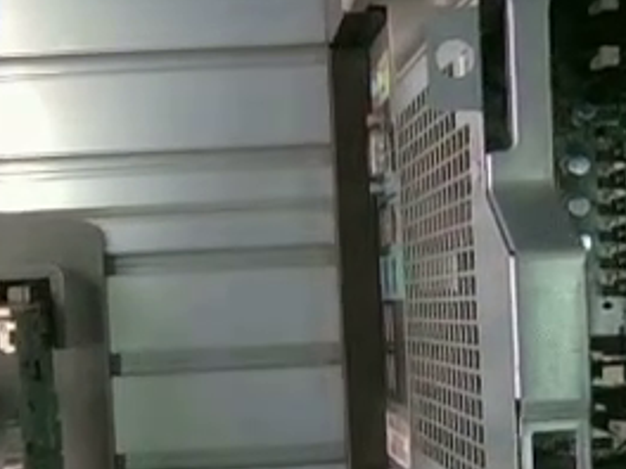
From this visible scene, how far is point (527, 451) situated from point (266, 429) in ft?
0.57

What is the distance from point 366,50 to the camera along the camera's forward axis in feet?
1.19

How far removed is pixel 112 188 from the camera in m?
0.37

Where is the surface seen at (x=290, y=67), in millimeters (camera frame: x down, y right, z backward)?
(-65, -10, -375)

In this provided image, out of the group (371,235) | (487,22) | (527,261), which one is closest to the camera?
(527,261)

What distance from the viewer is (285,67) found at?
0.37m

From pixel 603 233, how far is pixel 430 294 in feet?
0.37

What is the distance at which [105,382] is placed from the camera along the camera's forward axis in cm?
35.6

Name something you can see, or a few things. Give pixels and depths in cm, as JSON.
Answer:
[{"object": "case wall", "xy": [468, 278], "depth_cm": 24.1}]

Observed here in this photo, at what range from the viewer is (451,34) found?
22.6 cm

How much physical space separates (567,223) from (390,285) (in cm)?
12.8

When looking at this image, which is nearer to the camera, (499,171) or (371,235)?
(499,171)

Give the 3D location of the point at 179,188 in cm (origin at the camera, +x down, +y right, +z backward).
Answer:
(-1.8, -5.3, -36.9)

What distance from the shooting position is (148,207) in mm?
367

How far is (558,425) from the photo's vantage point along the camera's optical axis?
8.15 inches

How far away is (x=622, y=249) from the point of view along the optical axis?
0.37 metres

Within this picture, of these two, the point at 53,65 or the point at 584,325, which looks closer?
the point at 584,325

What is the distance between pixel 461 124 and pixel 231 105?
148 mm
